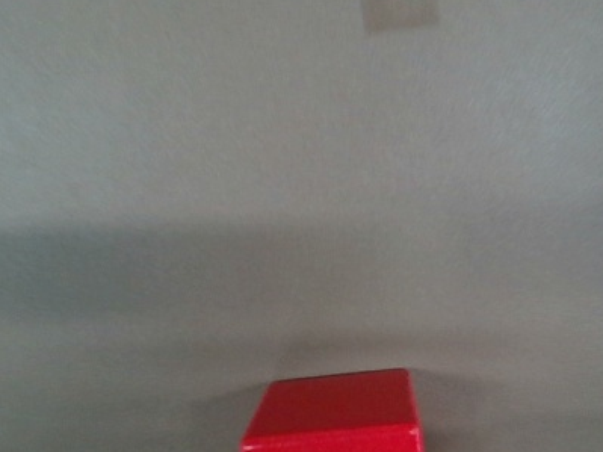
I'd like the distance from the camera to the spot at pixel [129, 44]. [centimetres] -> 19.2 cm.
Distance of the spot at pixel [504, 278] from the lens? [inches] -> 7.3 in.
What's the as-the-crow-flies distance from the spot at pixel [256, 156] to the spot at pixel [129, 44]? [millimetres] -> 51 mm.
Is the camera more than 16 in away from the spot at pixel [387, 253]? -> No.
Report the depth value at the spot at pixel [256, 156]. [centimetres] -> 19.0 cm.
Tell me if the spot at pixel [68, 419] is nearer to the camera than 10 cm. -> No.
